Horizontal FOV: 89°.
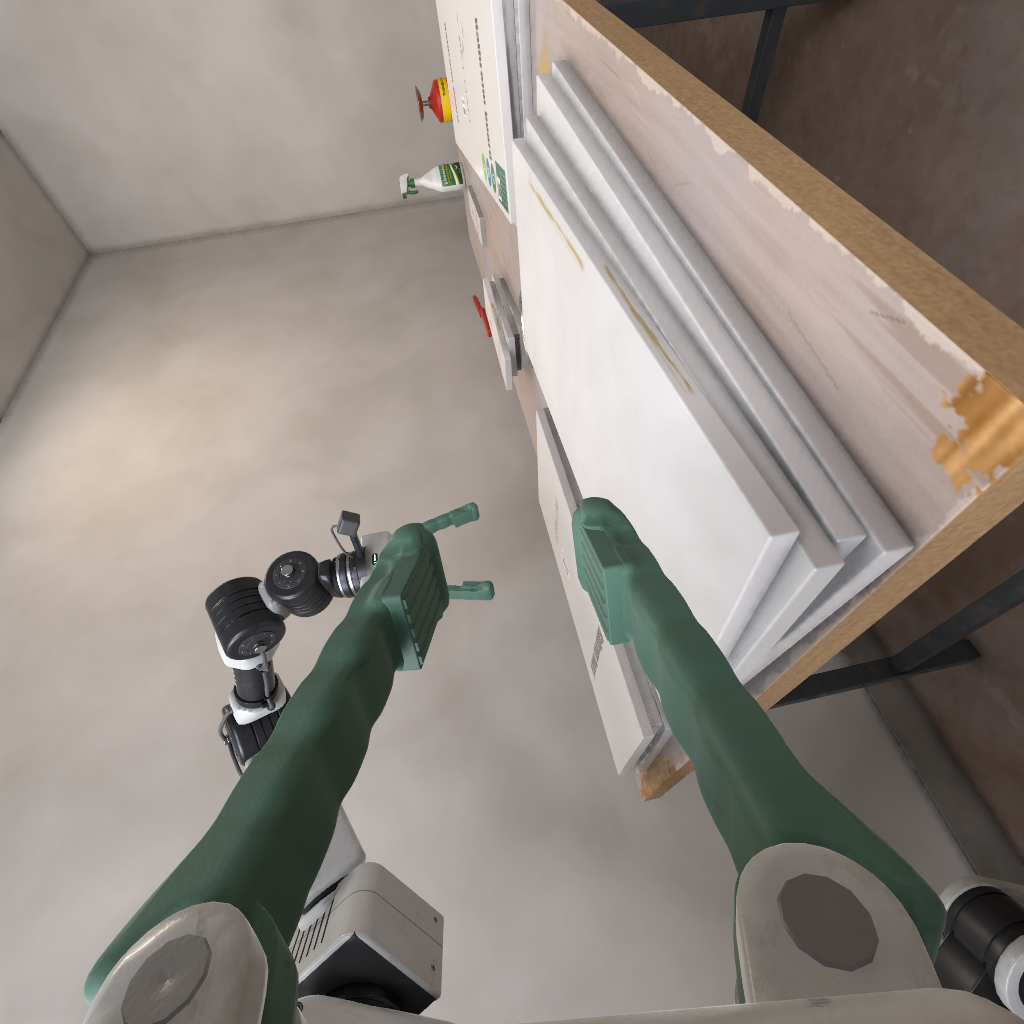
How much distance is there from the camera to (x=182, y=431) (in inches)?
79.87

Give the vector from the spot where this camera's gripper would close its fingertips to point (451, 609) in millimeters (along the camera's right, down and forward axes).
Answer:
(-175, 269, 1342)

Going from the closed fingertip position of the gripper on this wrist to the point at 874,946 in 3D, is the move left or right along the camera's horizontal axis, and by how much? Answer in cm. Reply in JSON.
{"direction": "right", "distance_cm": 3.9}

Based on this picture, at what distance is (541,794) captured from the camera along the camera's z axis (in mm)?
1228

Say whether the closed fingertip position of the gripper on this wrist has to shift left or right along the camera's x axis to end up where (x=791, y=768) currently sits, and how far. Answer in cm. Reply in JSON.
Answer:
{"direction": "right", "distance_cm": 4.3}

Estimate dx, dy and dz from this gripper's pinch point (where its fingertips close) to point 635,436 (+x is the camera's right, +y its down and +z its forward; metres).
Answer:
(0.110, -0.082, 0.283)

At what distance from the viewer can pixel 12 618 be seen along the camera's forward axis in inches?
62.64

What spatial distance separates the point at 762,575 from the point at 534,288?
2.012 feet

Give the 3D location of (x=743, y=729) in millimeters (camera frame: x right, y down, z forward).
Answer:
(38, 35, 85)

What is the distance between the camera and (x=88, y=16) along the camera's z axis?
86.93 inches

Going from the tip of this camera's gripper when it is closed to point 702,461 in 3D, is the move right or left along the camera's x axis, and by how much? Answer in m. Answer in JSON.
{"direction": "right", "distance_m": 0.125}

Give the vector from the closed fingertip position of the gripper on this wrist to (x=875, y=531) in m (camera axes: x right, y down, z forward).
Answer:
(0.195, -0.005, 0.102)

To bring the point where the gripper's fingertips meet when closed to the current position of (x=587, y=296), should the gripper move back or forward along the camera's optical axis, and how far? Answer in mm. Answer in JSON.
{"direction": "forward", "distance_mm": 344}

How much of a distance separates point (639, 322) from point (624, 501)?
18.3 centimetres

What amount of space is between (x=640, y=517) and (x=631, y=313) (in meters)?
0.181

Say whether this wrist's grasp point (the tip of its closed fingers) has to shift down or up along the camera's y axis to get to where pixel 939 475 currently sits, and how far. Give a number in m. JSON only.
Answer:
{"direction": "up", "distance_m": 0.033}

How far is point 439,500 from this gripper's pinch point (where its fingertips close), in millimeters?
1597

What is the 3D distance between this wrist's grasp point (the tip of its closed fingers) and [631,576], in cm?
5.3

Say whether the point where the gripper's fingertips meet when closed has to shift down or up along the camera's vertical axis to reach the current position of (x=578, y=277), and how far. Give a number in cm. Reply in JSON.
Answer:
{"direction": "up", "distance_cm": 25.7}

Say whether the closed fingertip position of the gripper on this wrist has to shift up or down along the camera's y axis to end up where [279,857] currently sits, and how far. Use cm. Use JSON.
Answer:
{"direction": "down", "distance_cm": 4.0}
